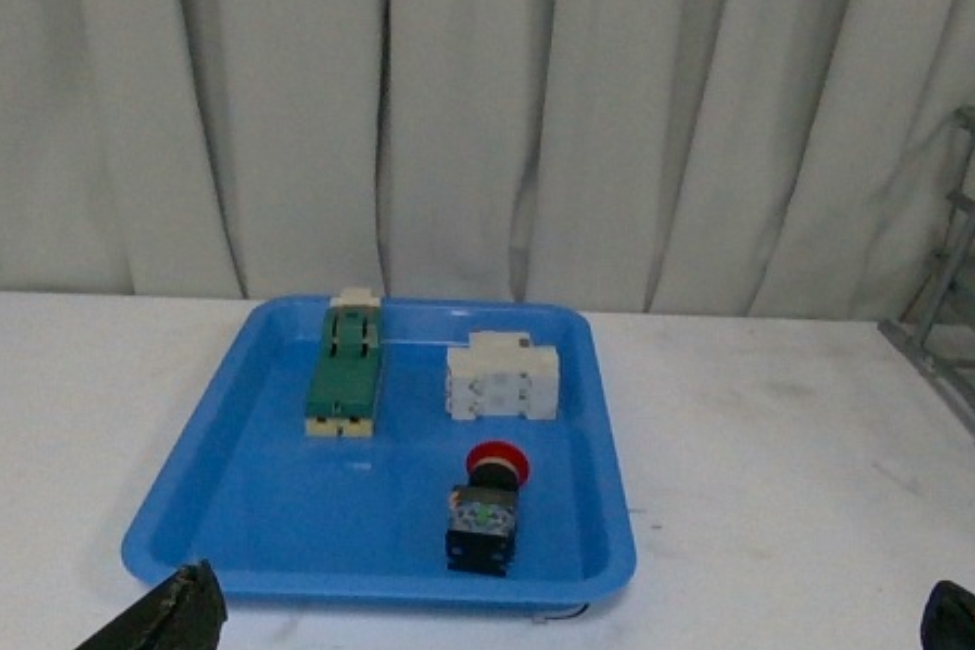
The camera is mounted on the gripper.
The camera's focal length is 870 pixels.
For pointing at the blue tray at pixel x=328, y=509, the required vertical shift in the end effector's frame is down.
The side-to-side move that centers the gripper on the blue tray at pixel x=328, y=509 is 0.098 m to the left.
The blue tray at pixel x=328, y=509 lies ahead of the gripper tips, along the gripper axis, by 0.336 m.
